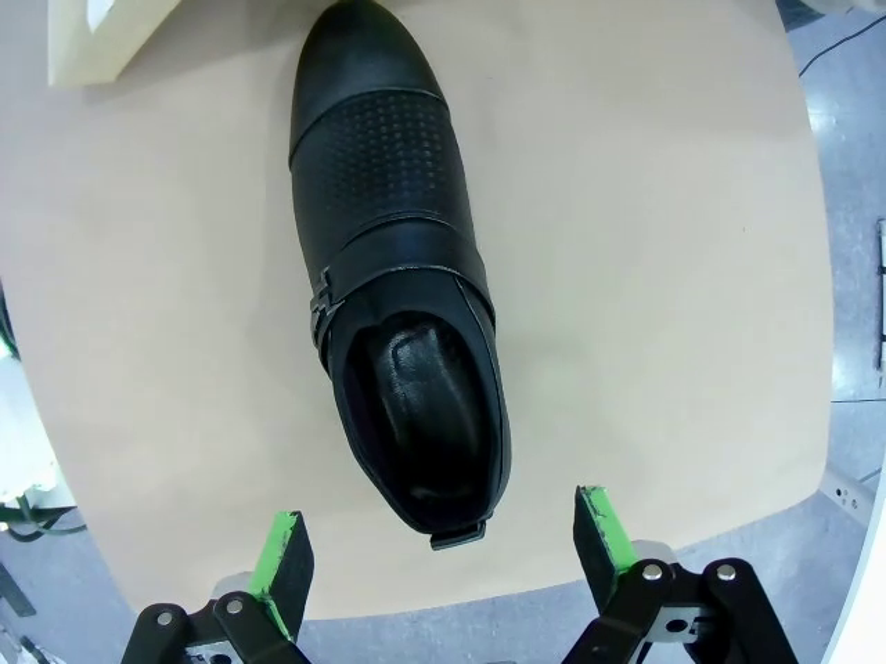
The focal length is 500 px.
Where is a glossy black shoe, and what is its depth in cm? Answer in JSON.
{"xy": [402, 305], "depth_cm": 17.6}
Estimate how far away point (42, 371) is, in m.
0.29
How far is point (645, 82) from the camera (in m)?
0.25
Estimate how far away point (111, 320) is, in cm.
28.3
